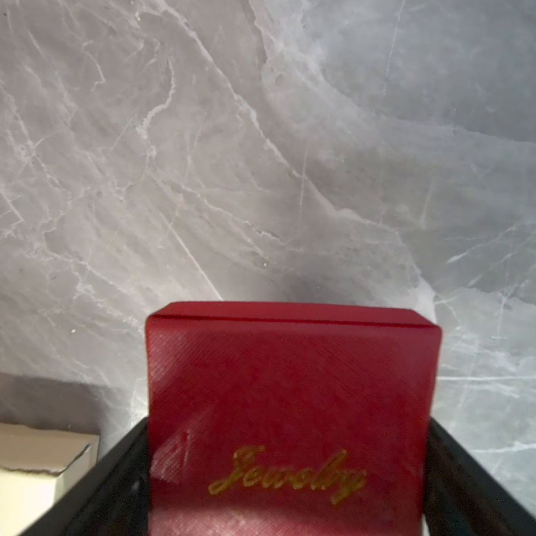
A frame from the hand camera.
fingers -> the red lid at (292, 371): lateral, vertical, depth? Measure in inches. Roughly is fine. Reply in plain English.
Answer:
The end effector reaches the red lid with its fingertips after moving 0 in to the right, 1 in up and 0 in back.
